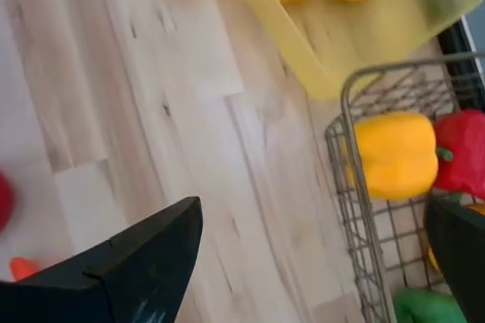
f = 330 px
The gripper's vertical error to the green pepper at (428,311), expressed in its own frame, is 0.160 m down.
To grasp the green pepper at (428,311), the jaws have to slide right.
To line up with the yellow pepper at (396,138), the gripper must shift right.
In the left-right direction, the red pepper at (478,173) is displaced from the claw by 0.156 m to the right.
The red pepper at (478,173) lies ahead of the gripper tips, along the gripper axis, by 0.165 m.
